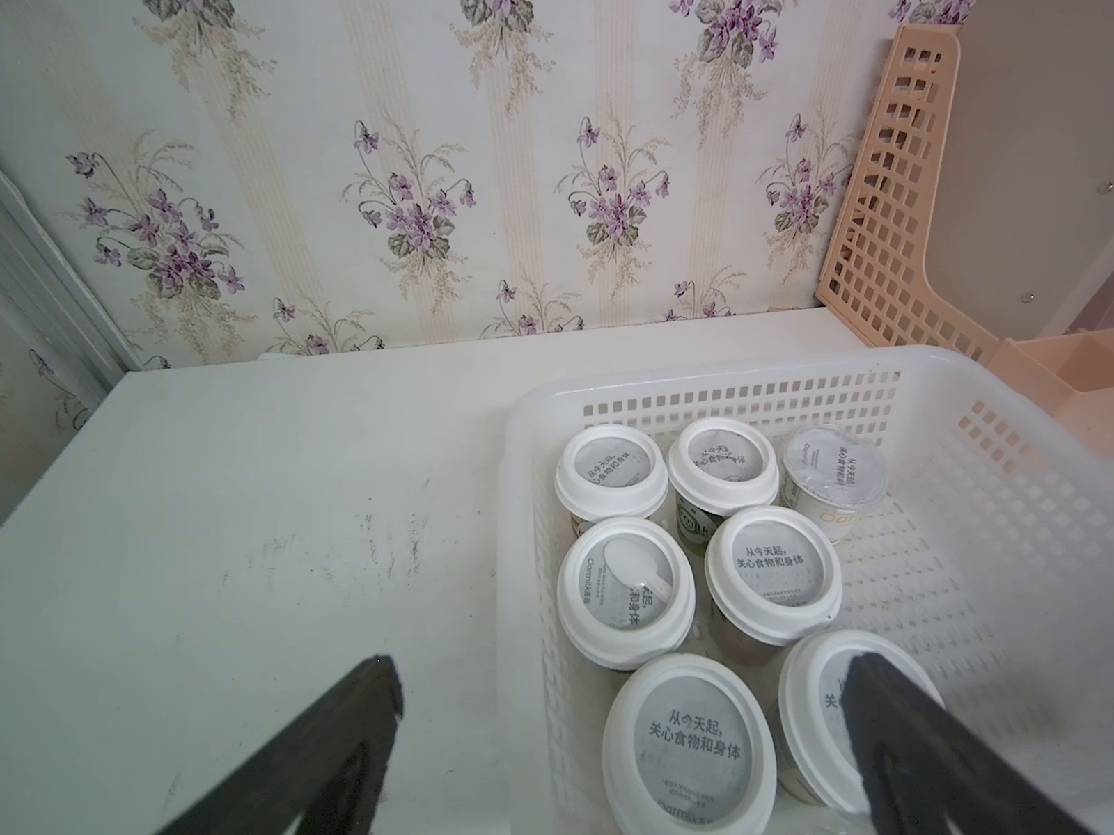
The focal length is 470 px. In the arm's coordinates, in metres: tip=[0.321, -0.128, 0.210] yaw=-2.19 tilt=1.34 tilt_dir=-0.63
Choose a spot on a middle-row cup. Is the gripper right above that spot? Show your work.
Middle-row cup: pixel (775, 570)
Going straight down, the gripper lands at: (610, 822)
Offset right in the image ≈ 0.087 m
Offset up in the image ≈ 0.099 m
Image right, in the arm's axes = (cos(yaw), sin(yaw)) = (cos(-2.19), sin(-2.19)) = (-0.580, -0.814)
Image up, in the arm's axes = (-sin(yaw), cos(yaw)) = (0.814, -0.580)
Move = offset right × image right + offset up × image up = 0.087 × (-0.580, -0.814) + 0.099 × (0.814, -0.580) = (0.030, -0.128) m
Goal = tip + move = (0.321, -0.128) + (0.030, -0.128) = (0.351, -0.256) m
Length of the move = √(0.030² + (-0.128)²) = 0.131 m
Lined up (within 0.02 m)? 0.131 ≥ 0.02, so no
